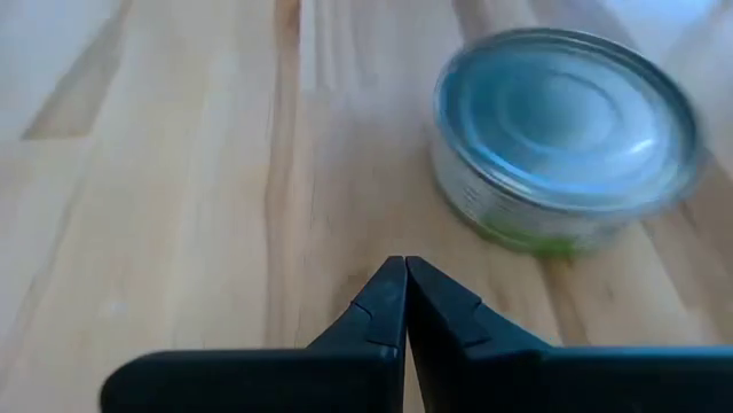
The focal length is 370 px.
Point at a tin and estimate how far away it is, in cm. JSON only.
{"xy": [568, 153], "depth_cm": 12.1}
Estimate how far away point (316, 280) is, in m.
0.13
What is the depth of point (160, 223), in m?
0.14
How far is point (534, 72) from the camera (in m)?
0.14
